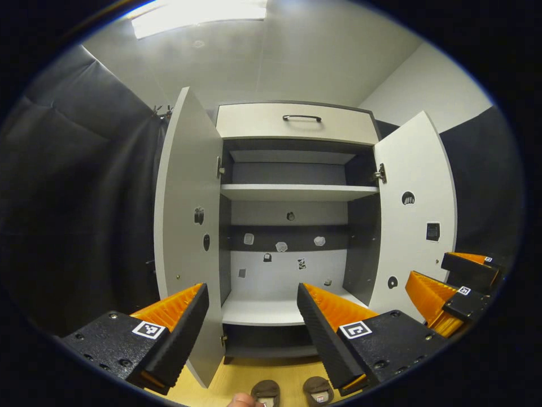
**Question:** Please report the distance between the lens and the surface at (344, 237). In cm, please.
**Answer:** 69.0

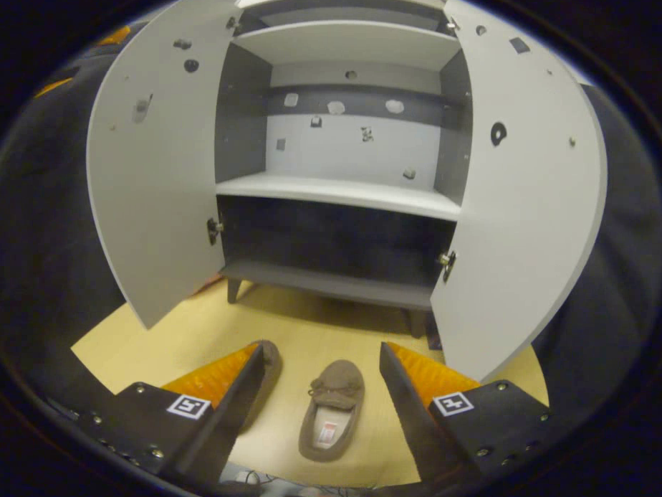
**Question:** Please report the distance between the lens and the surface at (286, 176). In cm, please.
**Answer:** 59.0

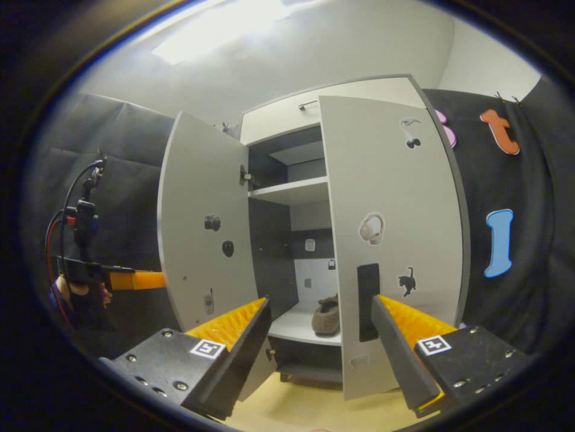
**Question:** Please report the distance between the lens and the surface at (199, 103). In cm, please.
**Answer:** 157.8

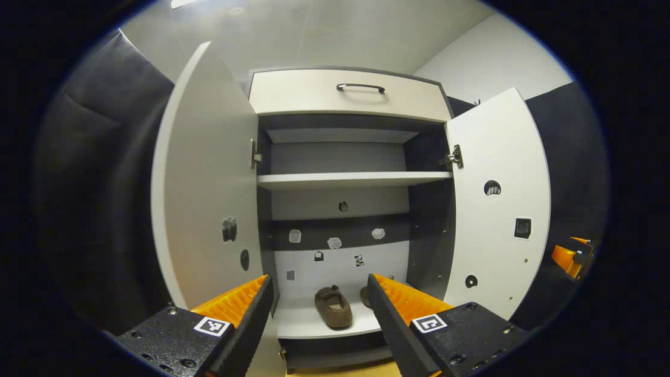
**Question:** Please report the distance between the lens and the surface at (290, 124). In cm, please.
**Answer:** 44.4

